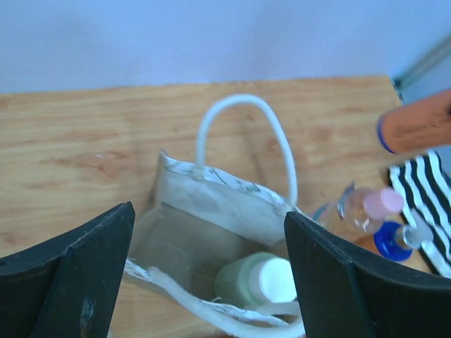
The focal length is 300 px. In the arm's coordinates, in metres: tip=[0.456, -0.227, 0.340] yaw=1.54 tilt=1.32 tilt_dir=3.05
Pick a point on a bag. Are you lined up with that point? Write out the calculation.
Bag: pixel (210, 219)
Going straight down, the gripper lands at: (160, 279)
Gap right in the image ≈ 0.068 m
Gap up in the image ≈ 0.092 m
Image right, in the arm's axes = (cos(yaw), sin(yaw)) = (cos(1.54), sin(1.54)) = (0.031, 1.000)
Image up, in the arm's axes = (-sin(yaw), cos(yaw)) = (-1.000, 0.031)
Move = gap right × image right + gap up × image up = 0.068 × (0.031, 1.000) + 0.092 × (-1.000, 0.031) = (-0.090, 0.071) m
Goal = tip + move = (0.456, -0.227) + (-0.090, 0.071) = (0.366, -0.156) m
Length of the move = √((-0.090)² + 0.071²) = 0.115 m
Lined up (within 0.02 m)? 0.115 ≥ 0.02, so no
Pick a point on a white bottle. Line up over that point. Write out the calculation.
White bottle: pixel (257, 280)
Going straight down, the gripper lands at: (160, 279)
Gap right in the image ≈ 0.089 m
Gap up in the image ≈ -0.012 m
Image right, in the arm's axes = (cos(yaw), sin(yaw)) = (cos(1.54), sin(1.54)) = (0.031, 1.000)
Image up, in the arm's axes = (-sin(yaw), cos(yaw)) = (-1.000, 0.031)
Move = gap right × image right + gap up × image up = 0.089 × (0.031, 1.000) + (-0.012) × (-1.000, 0.031) = (0.015, 0.089) m
Goal = tip + move = (0.456, -0.227) + (0.015, 0.089) = (0.471, -0.138) m
Length of the move = √(0.015² + 0.089²) = 0.090 m
Lined up to begin with (within 0.02 m)? 0.090 ≥ 0.02, so no
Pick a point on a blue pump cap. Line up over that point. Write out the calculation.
Blue pump cap: pixel (385, 242)
Going straight down, the gripper lands at: (160, 279)
Gap right in the image ≈ 0.278 m
Gap up in the image ≈ 0.046 m
Image right, in the arm's axes = (cos(yaw), sin(yaw)) = (cos(1.54), sin(1.54)) = (0.031, 1.000)
Image up, in the arm's axes = (-sin(yaw), cos(yaw)) = (-1.000, 0.031)
Move = gap right × image right + gap up × image up = 0.278 × (0.031, 1.000) + 0.046 × (-1.000, 0.031) = (-0.037, 0.279) m
Goal = tip + move = (0.456, -0.227) + (-0.037, 0.279) = (0.419, 0.052) m
Length of the move = √((-0.037)² + 0.279²) = 0.281 m
Lined up to begin with (within 0.02 m)? 0.281 ≥ 0.02, so no
